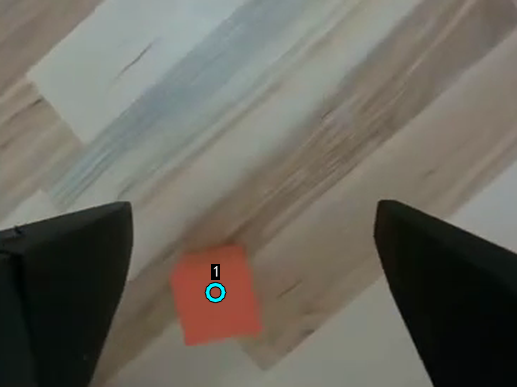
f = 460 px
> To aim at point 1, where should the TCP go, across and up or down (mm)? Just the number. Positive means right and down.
[-9, 61]
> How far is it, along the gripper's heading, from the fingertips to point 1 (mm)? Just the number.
53
